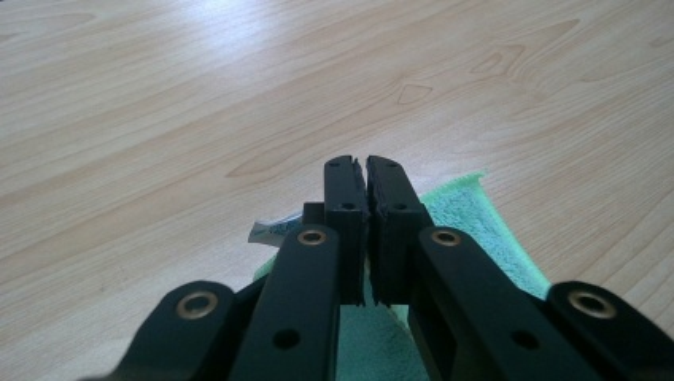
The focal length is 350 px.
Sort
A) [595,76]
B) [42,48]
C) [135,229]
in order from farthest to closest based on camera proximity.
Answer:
1. [595,76]
2. [42,48]
3. [135,229]

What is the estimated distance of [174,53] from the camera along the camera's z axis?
0.24 meters

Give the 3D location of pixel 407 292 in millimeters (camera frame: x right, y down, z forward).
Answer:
(18, 26, 86)

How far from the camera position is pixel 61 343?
161mm

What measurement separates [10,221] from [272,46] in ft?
0.62

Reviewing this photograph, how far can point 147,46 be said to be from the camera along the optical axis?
0.24 m

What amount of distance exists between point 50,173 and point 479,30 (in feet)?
1.05

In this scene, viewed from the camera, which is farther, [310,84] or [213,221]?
[310,84]

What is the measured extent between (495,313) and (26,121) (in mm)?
272

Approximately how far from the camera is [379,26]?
274 millimetres

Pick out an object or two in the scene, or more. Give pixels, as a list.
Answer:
- towel (477, 215)
- small white label (275, 229)

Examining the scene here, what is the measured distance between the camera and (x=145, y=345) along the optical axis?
5.2cm

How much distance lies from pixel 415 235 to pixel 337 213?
19mm

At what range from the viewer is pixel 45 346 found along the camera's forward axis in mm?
160

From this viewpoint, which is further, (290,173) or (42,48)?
(42,48)

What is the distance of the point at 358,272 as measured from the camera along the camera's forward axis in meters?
0.09

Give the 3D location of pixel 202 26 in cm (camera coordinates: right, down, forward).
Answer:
(-10.1, -12.4, 25.7)

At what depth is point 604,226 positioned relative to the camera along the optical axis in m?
0.21
